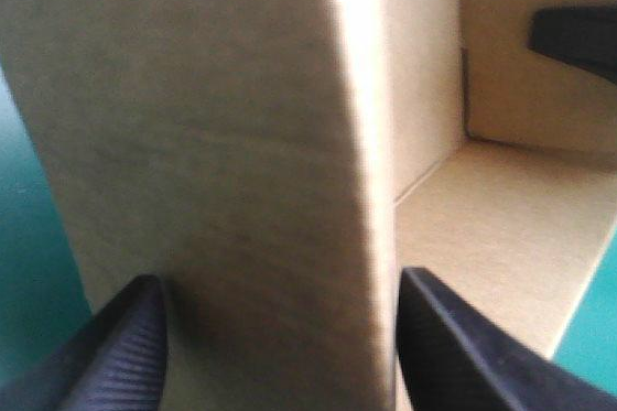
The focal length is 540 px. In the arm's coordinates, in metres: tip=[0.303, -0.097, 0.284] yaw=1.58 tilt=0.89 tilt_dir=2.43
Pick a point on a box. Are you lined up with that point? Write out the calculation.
Box: pixel (214, 129)
Where the gripper would land if lowered straight down: (18, 321)
Error right in the picture: about -0.033 m (measured in the arm's xy plane; from this camera angle, the point appears right of the landing spot)
Error up in the picture: about 0.029 m
Picture right, in the arm's axes = (cos(yaw), sin(yaw)) = (cos(1.58), sin(1.58)) = (-0.009, 1.000)
Picture up, in the arm's axes = (-sin(yaw), cos(yaw)) = (-1.000, -0.009)
Move = error right * picture right + error up * picture up = -0.033 * (-0.009, 1.000) + 0.029 * (-1.000, -0.009) = (-0.029, -0.033) m
New position = tip + move = (0.303, -0.097) + (-0.029, -0.033) = (0.274, -0.130) m
Distance to move = sqrt((-0.029)^2 + (-0.033)^2) = 0.044 m
Lined up (within 0.02 m)? 0.044 >= 0.02, so no
